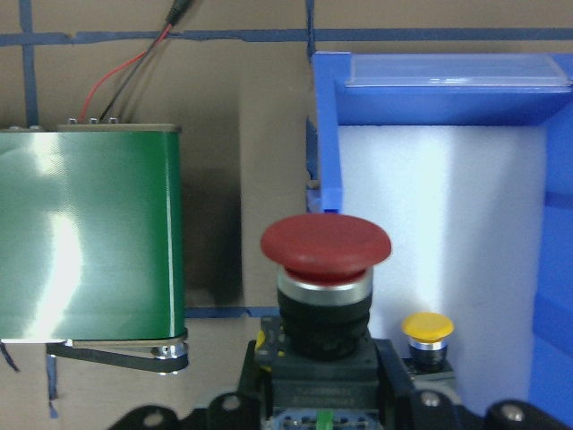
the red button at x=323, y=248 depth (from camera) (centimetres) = 12.7
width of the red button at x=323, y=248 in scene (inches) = 1.6
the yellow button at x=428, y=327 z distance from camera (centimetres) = 32.3
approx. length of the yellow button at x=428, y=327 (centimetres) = 3.8
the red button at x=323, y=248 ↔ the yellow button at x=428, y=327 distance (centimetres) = 23.2
